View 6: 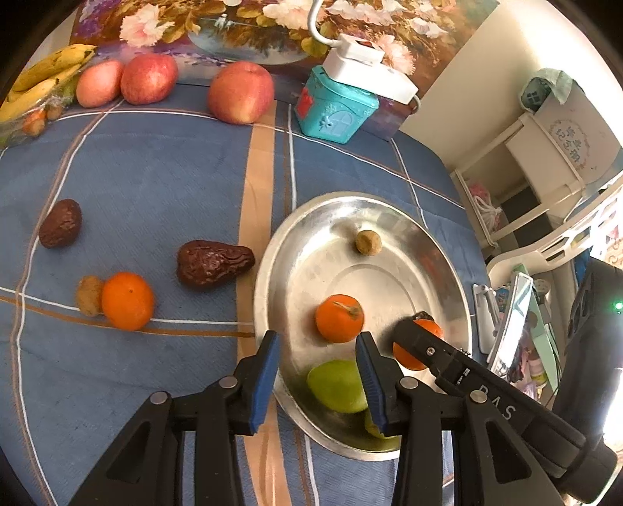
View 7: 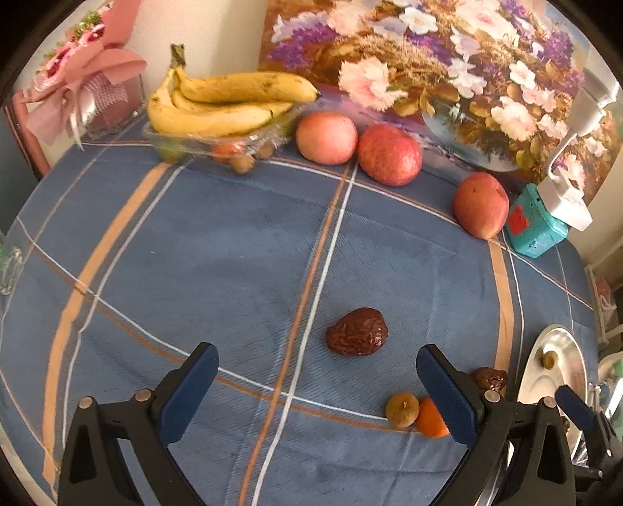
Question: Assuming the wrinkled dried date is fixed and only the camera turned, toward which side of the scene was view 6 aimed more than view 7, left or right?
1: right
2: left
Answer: 1

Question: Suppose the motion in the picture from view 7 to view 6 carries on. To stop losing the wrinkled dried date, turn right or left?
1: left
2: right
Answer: 1

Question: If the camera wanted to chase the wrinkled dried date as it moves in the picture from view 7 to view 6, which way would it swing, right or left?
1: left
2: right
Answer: 1

